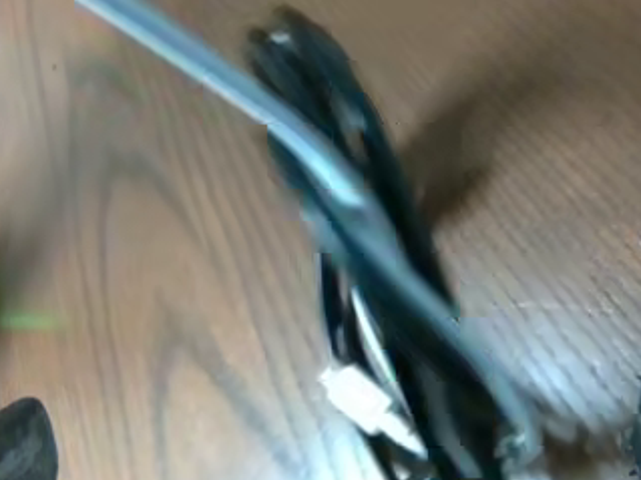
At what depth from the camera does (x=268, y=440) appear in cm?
23.2

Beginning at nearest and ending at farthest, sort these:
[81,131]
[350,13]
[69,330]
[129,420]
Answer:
[350,13] → [129,420] → [69,330] → [81,131]

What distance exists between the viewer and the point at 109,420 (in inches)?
11.75

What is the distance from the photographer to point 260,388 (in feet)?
0.788

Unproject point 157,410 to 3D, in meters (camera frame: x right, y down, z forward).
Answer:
(-0.068, 0.072, 0.277)

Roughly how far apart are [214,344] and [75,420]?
4.12 inches

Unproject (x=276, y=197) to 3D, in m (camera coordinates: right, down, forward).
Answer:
(-0.017, -0.017, 0.256)

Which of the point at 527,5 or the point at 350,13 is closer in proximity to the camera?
the point at 527,5

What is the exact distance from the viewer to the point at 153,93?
33.5 cm

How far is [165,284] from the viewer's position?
0.959 ft

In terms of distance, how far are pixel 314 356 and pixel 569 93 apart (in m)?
0.118

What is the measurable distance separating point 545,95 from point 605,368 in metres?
0.080

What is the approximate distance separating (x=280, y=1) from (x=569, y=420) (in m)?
0.207

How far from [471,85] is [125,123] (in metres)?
0.207

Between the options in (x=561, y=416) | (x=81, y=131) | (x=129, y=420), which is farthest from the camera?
(x=81, y=131)

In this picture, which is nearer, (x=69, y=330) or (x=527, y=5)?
(x=527, y=5)

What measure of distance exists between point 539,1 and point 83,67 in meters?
0.292

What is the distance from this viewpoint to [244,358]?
24.9 cm

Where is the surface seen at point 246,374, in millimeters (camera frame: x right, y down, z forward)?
(-28, 50, 246)

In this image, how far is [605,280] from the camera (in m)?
0.167

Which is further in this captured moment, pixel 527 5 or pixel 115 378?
pixel 115 378

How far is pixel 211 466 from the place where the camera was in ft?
0.814

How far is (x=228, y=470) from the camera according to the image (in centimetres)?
24.2
